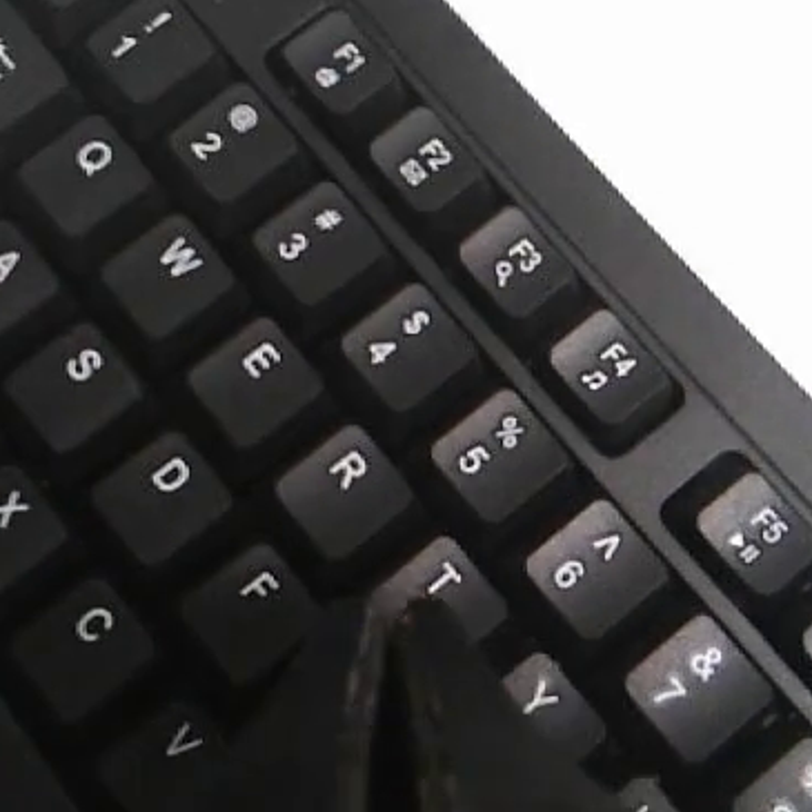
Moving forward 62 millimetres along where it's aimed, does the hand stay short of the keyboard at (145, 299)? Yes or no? No.
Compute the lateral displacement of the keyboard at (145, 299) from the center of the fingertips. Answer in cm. 3.2 centimetres to the left.
